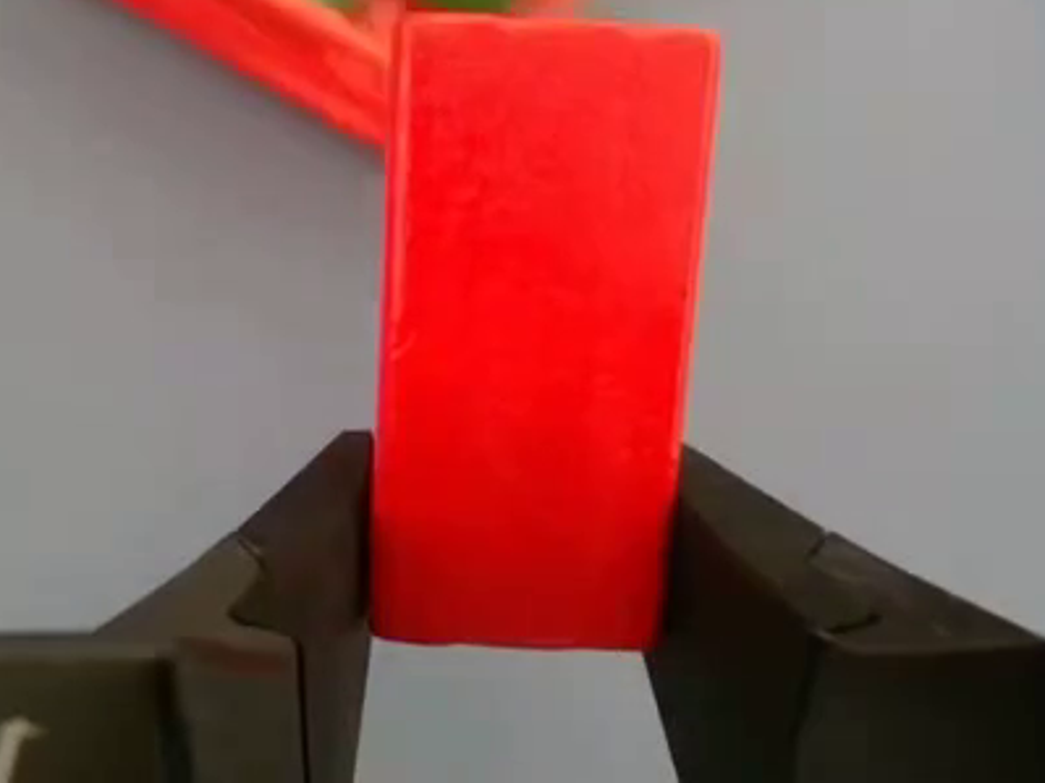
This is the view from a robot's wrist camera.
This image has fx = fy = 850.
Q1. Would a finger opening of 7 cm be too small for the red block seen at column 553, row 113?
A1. No.

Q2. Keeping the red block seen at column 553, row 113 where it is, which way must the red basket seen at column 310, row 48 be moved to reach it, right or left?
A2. Right.

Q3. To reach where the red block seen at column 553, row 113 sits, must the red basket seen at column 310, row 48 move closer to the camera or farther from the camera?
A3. Closer.

